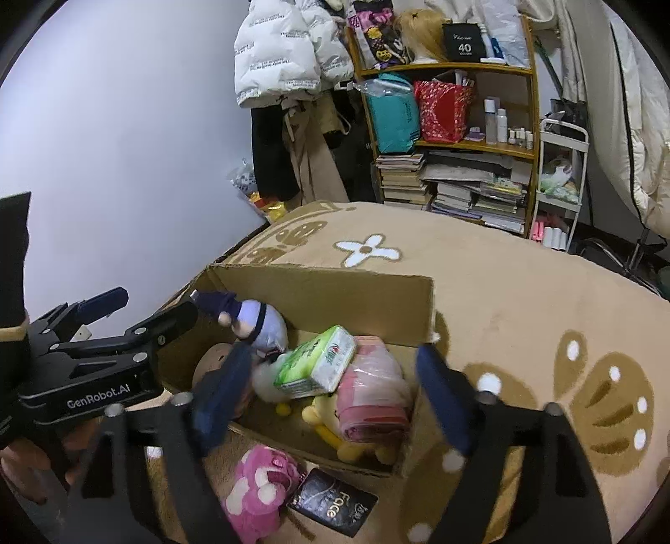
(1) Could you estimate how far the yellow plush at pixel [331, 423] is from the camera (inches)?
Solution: 8
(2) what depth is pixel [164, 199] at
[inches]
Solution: 37
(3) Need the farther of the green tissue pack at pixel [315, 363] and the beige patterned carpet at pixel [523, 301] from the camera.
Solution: beige patterned carpet
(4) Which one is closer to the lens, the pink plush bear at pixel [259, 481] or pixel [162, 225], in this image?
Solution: pink plush bear at pixel [259, 481]
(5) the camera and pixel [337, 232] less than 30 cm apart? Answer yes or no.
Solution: no
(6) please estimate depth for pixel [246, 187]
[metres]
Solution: 1.11
